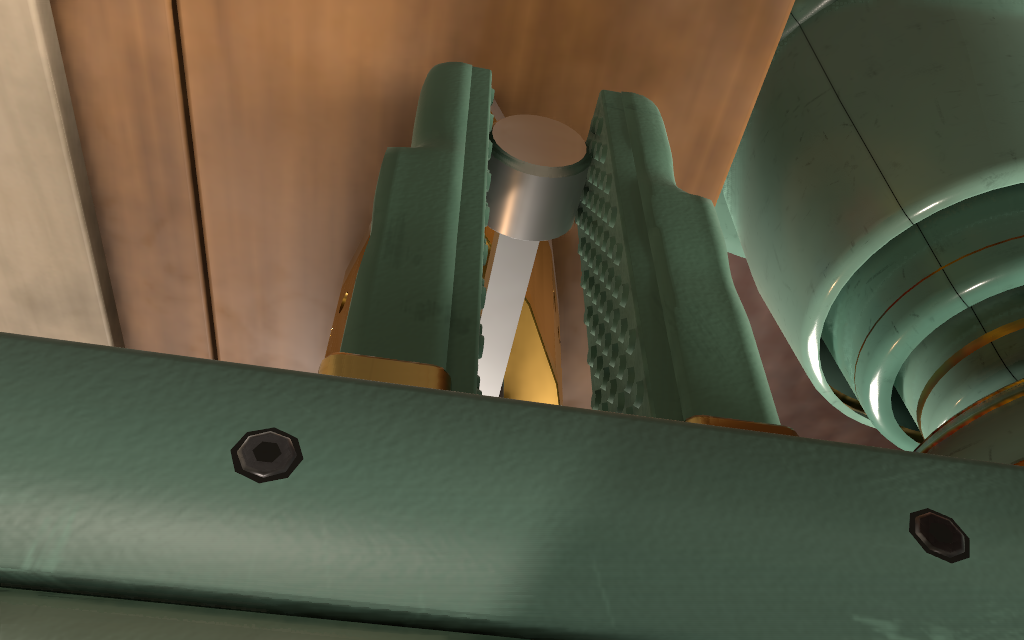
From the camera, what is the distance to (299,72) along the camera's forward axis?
0.298 metres

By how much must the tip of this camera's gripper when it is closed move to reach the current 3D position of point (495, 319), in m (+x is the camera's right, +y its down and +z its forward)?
(-0.007, 0.032, 0.013)

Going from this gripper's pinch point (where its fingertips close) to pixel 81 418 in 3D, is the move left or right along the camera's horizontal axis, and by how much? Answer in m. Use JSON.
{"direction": "left", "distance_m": 0.034}

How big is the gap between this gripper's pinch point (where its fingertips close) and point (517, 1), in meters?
0.149

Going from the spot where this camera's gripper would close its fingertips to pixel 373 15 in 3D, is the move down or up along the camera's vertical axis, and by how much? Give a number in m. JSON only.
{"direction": "up", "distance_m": 0.067}

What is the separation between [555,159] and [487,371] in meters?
0.051

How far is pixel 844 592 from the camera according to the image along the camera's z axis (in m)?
0.061

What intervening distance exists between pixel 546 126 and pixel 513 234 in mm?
19

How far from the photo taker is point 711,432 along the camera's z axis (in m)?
0.070

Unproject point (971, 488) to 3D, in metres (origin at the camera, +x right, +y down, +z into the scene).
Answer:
(0.037, 0.014, 0.071)

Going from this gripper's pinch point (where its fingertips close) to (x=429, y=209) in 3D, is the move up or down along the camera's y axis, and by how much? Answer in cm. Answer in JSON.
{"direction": "down", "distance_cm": 1.9}

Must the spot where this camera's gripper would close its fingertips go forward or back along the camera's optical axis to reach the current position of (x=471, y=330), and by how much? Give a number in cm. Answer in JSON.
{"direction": "back", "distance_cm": 5.6}

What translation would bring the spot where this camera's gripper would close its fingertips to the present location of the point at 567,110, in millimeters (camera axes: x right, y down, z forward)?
(16, -42, 158)

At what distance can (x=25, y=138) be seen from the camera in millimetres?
304

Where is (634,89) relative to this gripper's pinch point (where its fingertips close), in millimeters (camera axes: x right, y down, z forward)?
(39, -47, 152)

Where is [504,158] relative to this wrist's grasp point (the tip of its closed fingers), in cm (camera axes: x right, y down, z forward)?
(-0.5, 0.7, -1.3)

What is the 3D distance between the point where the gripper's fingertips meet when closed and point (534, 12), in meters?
0.150

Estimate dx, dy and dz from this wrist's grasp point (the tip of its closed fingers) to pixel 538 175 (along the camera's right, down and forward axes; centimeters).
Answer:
(0.0, 1.0, -1.4)

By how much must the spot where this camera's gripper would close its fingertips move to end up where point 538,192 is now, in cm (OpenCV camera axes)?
(0.0, 1.2, -1.2)
